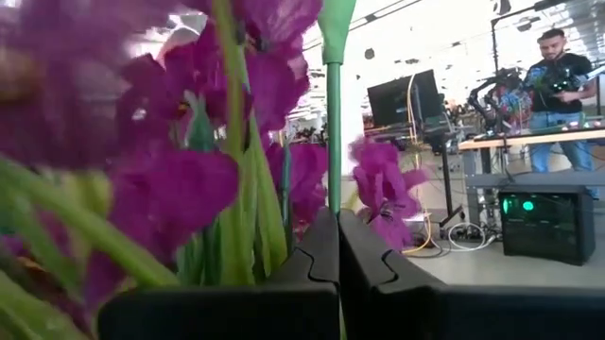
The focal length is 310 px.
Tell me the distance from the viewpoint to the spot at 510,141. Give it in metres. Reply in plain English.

2.50m from the camera.

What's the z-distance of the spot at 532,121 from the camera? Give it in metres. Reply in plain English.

I'd estimate 2.66m.

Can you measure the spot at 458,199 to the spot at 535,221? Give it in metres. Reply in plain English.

Roughly 0.90m.

